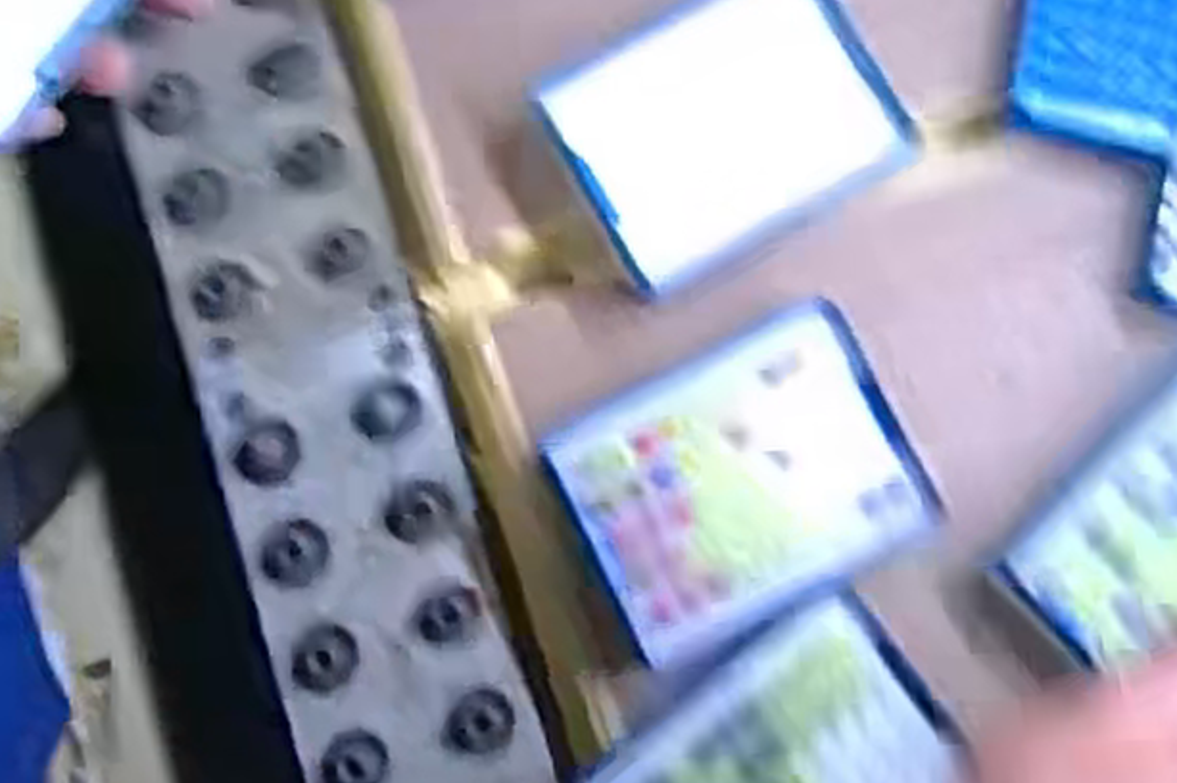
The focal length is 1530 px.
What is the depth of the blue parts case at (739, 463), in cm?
48.8
